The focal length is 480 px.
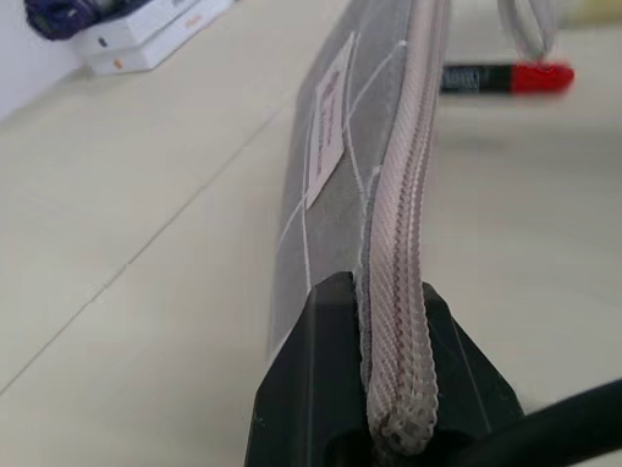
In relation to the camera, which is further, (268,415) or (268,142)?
(268,142)

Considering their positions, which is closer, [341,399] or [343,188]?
[341,399]

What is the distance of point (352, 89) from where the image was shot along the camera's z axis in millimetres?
147

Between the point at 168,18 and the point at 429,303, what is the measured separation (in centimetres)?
57.5

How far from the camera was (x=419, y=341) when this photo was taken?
2.46 inches

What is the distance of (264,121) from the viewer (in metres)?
0.367

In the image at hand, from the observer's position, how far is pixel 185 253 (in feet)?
0.923

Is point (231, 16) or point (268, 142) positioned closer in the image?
point (268, 142)

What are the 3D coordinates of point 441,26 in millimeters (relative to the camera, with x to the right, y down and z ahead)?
(31, -48, 114)

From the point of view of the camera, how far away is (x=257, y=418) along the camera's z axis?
61mm

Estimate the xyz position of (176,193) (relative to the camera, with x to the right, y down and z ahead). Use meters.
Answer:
(-0.091, -0.027, 0.333)

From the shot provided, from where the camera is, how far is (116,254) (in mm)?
302

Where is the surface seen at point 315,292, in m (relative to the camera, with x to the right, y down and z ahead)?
(0.001, 0.009, 0.076)

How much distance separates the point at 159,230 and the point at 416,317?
266 mm

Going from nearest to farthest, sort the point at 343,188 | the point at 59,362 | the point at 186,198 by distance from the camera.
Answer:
the point at 343,188 → the point at 59,362 → the point at 186,198

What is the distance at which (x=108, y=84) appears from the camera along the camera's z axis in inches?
21.97

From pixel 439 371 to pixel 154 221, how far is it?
0.281 m

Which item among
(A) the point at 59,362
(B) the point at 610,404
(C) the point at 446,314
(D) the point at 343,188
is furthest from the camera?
(A) the point at 59,362

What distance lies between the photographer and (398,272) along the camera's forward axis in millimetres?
68

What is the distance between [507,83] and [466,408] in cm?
27.7

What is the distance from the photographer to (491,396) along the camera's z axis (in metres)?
0.060

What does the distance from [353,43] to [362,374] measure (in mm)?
132
